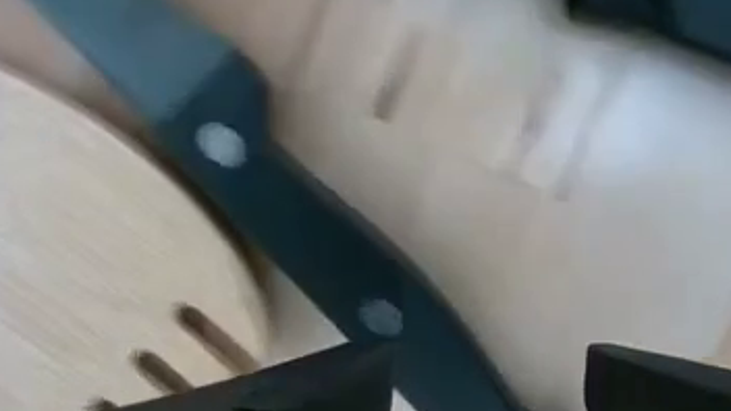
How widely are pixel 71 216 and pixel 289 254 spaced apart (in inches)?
1.52

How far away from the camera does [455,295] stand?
0.422 feet

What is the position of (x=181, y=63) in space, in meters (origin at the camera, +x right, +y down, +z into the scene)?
(-0.030, -0.023, 0.118)

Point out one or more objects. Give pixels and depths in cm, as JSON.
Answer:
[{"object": "black-handled knife", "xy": [291, 231], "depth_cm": 12.2}]

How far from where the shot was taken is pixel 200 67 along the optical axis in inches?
4.64

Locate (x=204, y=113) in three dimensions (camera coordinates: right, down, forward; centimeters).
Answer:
(-2.7, -1.5, 11.9)

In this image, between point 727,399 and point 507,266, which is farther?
point 507,266

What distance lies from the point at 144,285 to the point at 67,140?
28 mm

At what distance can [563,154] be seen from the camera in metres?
0.124

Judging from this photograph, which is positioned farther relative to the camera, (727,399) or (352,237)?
(352,237)

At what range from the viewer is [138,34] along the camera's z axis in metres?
0.118

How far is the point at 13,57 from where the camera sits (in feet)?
0.404

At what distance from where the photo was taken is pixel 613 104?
0.122 m

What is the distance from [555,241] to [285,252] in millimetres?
51

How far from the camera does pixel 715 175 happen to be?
0.124m

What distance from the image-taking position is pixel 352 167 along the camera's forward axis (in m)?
0.125

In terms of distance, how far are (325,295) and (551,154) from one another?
4.9cm
